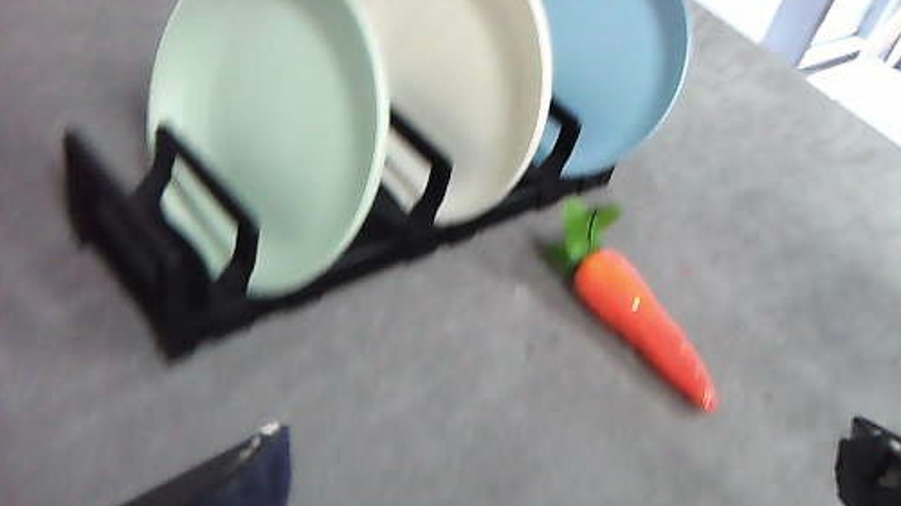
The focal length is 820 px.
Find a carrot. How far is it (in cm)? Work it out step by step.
Pixel: (611, 287)
Endpoints: (568, 203), (666, 381)
Size in the image = sqrt((666 - 568)^2 + (381 - 203)^2) = 203 px
Actual size: about 14.6 cm
Depth = focal length * actual size / size in the image = 820 * 14.6 / 203 = 59.0 cm
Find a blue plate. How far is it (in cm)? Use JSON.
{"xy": [615, 2], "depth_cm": 67.6}
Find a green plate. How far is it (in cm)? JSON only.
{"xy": [265, 71], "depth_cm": 51.0}
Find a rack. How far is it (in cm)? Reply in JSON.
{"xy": [190, 308], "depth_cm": 47.0}
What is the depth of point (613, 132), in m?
0.661
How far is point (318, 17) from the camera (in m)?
0.480
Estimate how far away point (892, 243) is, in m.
0.815
